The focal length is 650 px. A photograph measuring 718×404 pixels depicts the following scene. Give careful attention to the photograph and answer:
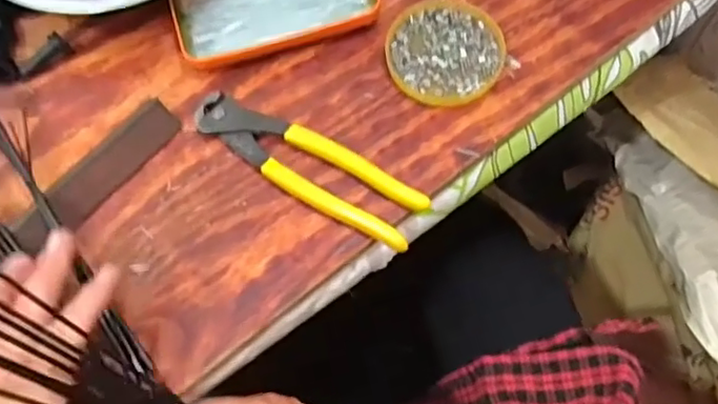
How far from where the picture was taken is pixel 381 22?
0.482 metres

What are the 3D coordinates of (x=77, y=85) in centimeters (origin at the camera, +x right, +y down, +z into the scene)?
(-19.8, -8.2, 47.3)

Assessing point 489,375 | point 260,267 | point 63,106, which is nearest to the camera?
point 260,267

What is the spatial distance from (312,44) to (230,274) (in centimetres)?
18.0

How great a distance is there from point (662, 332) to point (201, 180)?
71.2 centimetres

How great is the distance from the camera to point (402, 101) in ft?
1.497

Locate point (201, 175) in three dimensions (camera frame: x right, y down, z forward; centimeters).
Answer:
(-10.4, -1.8, 44.0)

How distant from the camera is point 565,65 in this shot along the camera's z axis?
465 millimetres

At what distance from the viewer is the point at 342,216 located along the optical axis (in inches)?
16.29

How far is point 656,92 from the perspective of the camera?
71.1 cm

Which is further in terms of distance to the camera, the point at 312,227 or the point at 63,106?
the point at 63,106

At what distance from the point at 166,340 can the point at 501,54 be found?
0.293 meters

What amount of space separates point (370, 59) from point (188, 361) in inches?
9.39

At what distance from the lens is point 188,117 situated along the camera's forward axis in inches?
17.83

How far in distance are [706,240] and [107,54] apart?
54.6cm

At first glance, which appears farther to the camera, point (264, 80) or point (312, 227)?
point (264, 80)

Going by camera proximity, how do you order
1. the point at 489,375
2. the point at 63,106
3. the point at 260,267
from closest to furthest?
the point at 260,267, the point at 63,106, the point at 489,375

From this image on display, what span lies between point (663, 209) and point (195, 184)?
1.532ft

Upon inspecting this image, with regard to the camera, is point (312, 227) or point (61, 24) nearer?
point (312, 227)

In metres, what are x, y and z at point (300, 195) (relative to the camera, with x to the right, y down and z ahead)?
(-0.037, -0.004, 0.422)

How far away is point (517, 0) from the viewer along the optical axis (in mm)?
491

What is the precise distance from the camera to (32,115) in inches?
18.15

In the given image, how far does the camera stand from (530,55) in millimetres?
469
